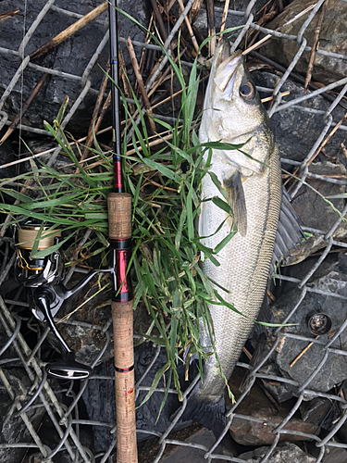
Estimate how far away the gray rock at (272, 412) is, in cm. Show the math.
Opposite edges: (230, 377), (308, 440)
Actual span ≈ 15.6 cm
Apparent span = √((308 − 230)² + (440 − 377)²) = 100 px
Focal length ≈ 410 px
Distance = focal length × actual span ÷ apparent span = 410 × 15.6 ÷ 100 = 64.0 cm
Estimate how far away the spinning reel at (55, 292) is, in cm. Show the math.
Opposite edges: (59, 230), (59, 378)
Actual span ≈ 16.2 cm
Apparent span = 378 − 230 = 148 px
Distance = focal length × actual span ÷ apparent span = 410 × 16.2 ÷ 148 = 44.9 cm
